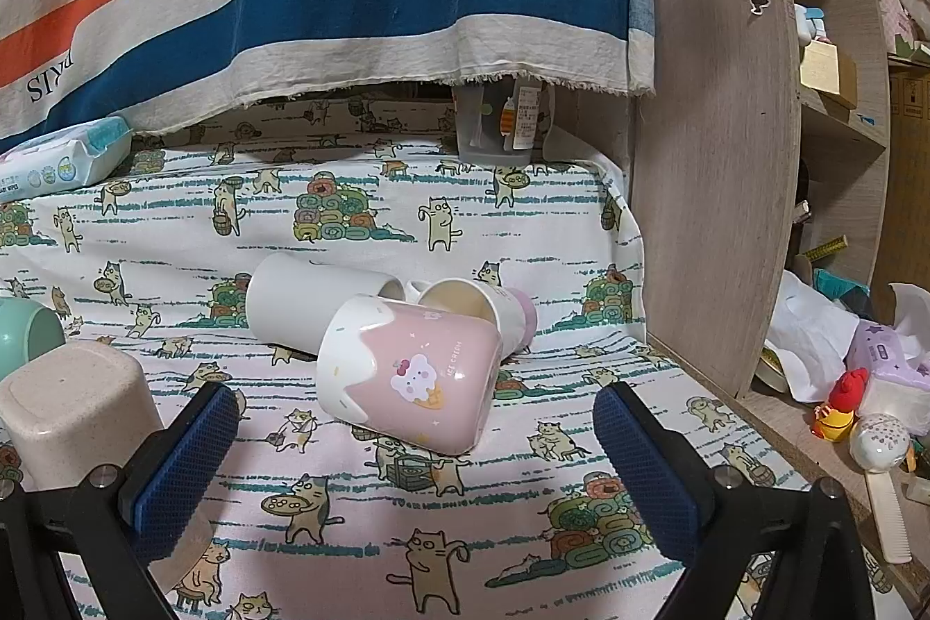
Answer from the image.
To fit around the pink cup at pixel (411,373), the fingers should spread 9.7 centimetres.
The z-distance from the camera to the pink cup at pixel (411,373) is 21.6 centimetres.
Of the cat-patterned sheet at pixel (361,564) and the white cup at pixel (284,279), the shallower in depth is the cat-patterned sheet.
